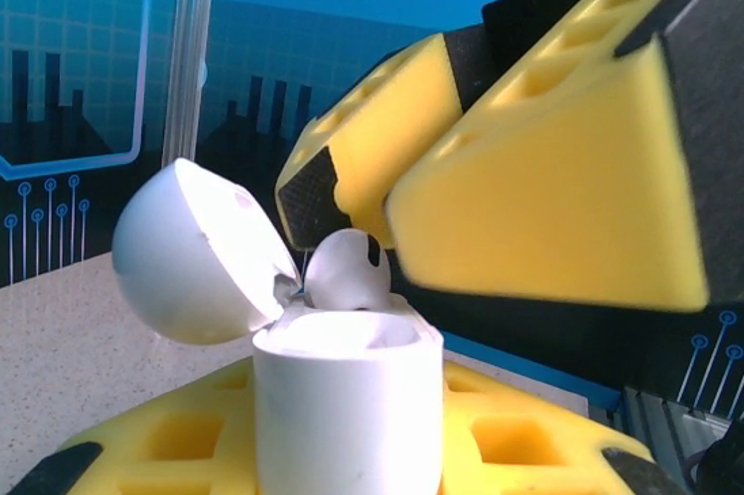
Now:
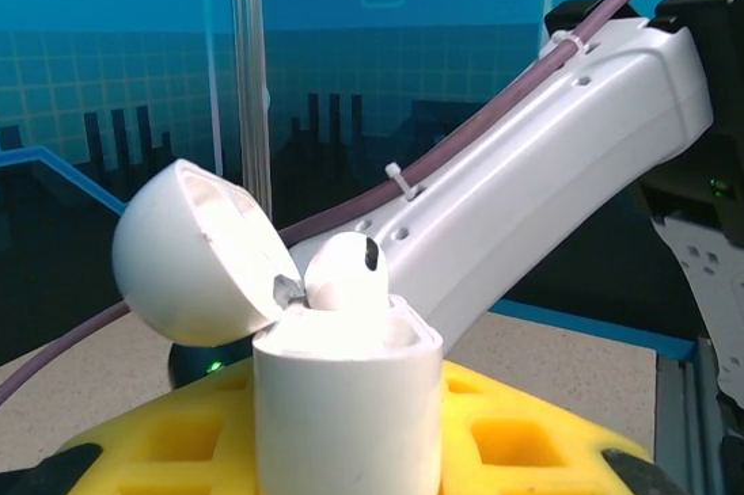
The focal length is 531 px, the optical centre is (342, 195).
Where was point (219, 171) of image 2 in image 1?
[136, 146]
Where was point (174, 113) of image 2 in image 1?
[92, 69]
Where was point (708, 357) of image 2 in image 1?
[635, 407]
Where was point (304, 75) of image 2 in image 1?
[251, 54]
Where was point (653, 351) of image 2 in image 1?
[584, 398]
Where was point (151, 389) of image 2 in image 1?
[13, 402]
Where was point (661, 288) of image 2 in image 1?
[596, 333]
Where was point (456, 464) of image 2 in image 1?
on the gripper
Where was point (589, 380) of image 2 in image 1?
hidden
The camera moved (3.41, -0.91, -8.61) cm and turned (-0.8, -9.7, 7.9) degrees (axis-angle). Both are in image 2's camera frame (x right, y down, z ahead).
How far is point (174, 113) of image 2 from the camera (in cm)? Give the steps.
Match in image 1: (92, 69)
Lens distortion: small
Without the rotation = (92, 69) rotated by (0.8, 9.7, -7.9) degrees = (180, 97)
Parallax in y = 97 - 113 = -16 px
Pixels from centre = 97 - 195 = -98 px
Depth = (focal length * move down - pixels from centre * move ahead) / parallax = (531 * (-0.91) - (-98) * (-8.61)) / (-16) = (-483.21 - 843.78) / (-16) = -1326.99 / (-16) = 82.9 cm
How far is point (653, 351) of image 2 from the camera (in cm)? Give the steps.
Match in image 1: (584, 398)
Lens distortion: small
Without the rotation = (584, 398) rotated by (0.8, 9.7, -7.9) degrees = (730, 365)
Parallax in x = 730 - 653 = 77 px
Pixels from centre = 730 - 342 = 388 px
Depth = (focal length * move right - pixels from centre * move ahead) / parallax = (531 * 3.41 - 388 * (-8.61)) / 77 = (1810.71 - (-3340.68)) / 77 = 5151.39 / 77 = 66.9 cm
